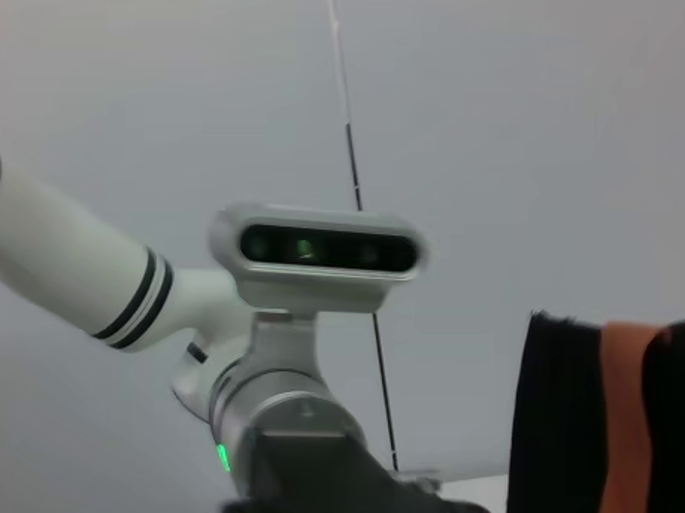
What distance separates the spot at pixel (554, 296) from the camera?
around 31.1 inches

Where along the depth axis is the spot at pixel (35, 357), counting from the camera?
around 30.5 inches

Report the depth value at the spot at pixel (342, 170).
around 30.3 inches

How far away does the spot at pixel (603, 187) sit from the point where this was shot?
around 30.8 inches

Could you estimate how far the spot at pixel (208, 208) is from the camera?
around 30.3 inches

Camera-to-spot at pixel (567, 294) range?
around 31.1 inches

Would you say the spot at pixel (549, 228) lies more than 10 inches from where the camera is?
yes

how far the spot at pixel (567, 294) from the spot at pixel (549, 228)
around 2.3 inches

